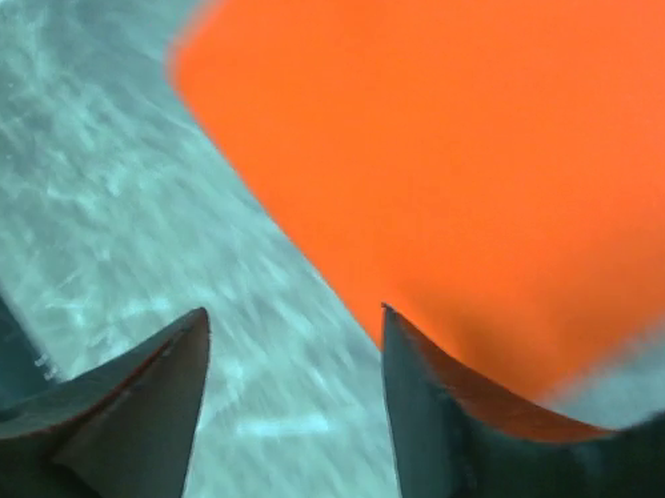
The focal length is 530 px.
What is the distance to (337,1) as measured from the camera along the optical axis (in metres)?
0.20

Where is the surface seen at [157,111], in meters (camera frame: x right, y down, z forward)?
(-0.092, -0.073, 0.273)

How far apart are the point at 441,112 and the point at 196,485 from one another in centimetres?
26.2

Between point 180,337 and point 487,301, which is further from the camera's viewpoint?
point 487,301

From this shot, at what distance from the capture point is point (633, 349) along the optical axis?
20.9 cm

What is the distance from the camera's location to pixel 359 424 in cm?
26.4

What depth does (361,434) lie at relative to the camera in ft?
0.87

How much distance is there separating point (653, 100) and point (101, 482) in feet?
0.61

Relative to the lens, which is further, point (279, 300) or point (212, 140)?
point (279, 300)

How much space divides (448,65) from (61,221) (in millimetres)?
248

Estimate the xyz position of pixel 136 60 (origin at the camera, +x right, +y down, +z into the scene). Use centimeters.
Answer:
(-10.3, -9.9, 27.2)

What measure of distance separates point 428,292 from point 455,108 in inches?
2.76

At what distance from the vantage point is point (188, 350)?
12.3 cm

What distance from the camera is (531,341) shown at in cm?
19.7

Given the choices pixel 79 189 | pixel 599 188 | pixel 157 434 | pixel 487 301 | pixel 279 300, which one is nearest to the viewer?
pixel 157 434

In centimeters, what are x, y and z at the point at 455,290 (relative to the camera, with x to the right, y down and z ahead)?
(4.7, 1.6, 20.2)

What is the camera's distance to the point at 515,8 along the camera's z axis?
0.603ft

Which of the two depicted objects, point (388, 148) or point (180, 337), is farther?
point (388, 148)

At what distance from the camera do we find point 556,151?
0.602ft

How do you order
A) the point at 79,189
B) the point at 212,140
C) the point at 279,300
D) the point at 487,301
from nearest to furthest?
1. the point at 487,301
2. the point at 212,140
3. the point at 279,300
4. the point at 79,189

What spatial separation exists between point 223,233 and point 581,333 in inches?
6.78

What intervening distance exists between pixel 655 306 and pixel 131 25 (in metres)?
0.27

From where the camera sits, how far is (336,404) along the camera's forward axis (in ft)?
0.88
